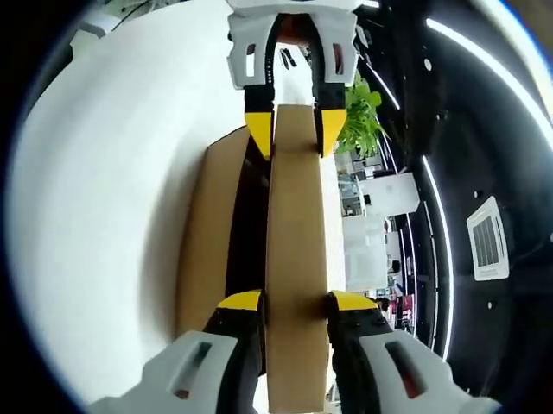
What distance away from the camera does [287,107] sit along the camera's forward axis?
0.640 ft

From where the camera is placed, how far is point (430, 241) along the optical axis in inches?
161.55

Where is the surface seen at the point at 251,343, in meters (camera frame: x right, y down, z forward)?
(-0.017, 0.057, 0.061)

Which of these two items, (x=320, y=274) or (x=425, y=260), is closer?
(x=320, y=274)

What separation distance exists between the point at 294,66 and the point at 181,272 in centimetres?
107.9

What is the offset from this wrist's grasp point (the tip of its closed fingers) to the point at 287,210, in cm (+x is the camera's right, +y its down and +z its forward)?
(-1.3, -5.5, 0.5)

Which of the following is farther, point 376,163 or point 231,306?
point 376,163

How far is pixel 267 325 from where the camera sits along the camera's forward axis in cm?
9.6

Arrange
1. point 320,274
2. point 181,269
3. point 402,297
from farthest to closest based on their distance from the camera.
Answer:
point 402,297 > point 181,269 > point 320,274

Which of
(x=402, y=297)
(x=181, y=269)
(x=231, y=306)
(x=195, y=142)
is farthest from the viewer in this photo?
(x=402, y=297)

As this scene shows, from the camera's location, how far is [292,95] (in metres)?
0.645

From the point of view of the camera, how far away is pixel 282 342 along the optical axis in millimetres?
91

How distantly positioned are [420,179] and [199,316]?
5.737 m

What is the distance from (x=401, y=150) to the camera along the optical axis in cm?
449.1

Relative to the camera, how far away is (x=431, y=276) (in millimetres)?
3832

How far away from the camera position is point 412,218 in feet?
15.710

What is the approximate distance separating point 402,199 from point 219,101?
18.339 ft

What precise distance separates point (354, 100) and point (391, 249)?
559.6cm

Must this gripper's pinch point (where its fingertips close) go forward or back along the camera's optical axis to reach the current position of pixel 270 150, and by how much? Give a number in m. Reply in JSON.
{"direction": "forward", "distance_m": 0.033}

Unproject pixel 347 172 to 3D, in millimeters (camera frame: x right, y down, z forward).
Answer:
(1769, -1181, 5319)

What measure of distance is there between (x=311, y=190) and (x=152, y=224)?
6.69 inches

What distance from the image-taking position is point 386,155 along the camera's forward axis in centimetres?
498.8

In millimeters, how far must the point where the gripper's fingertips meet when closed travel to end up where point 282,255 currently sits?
31

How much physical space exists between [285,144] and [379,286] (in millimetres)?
1061

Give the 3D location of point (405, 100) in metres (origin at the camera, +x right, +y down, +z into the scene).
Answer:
(2.891, -2.760, 3.247)

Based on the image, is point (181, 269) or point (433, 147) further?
point (433, 147)

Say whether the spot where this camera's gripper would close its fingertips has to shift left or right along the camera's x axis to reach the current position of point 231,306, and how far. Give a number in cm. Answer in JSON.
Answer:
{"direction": "left", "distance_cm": 4.3}
